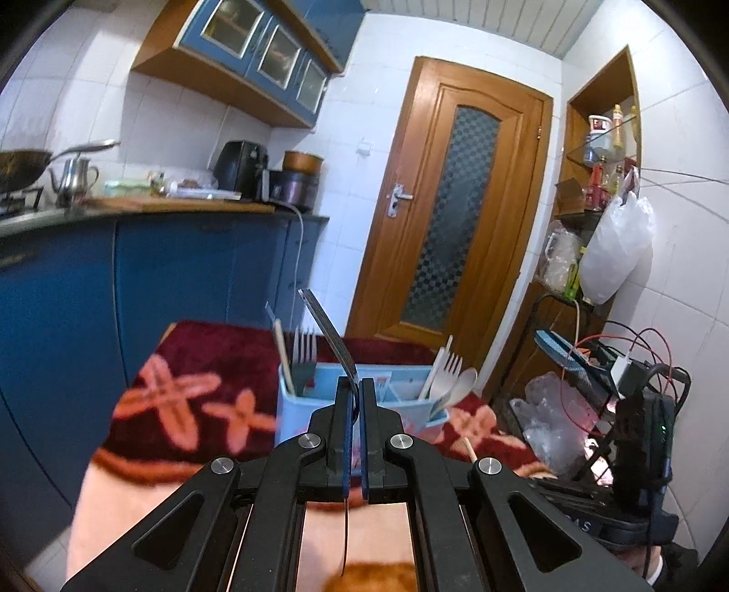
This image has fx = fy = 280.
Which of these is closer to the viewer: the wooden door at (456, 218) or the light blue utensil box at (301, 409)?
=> That's the light blue utensil box.
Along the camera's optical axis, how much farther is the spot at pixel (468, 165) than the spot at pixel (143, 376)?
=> About 95.7 cm further away.
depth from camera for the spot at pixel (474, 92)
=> Close to 109.7 cm.
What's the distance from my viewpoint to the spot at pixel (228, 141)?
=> Close to 98.3 cm.
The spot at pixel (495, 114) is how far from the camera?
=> The camera is 112.1 cm from the spot at pixel (495, 114).
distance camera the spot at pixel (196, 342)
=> 41.6 cm from the camera.
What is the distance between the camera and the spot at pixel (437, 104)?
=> Maybe 115.8 cm.
